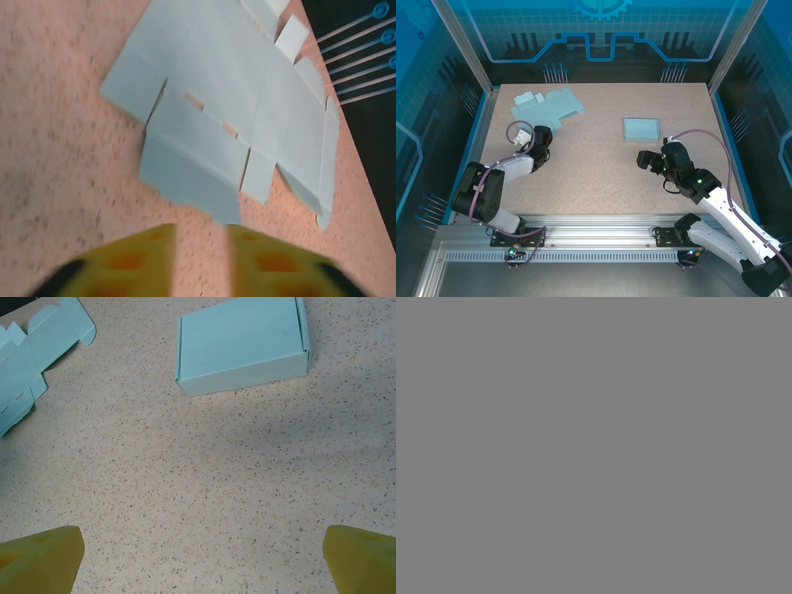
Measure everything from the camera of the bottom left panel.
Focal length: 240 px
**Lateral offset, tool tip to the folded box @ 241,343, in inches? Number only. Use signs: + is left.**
-1.8

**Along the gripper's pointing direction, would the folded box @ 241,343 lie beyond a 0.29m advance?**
No

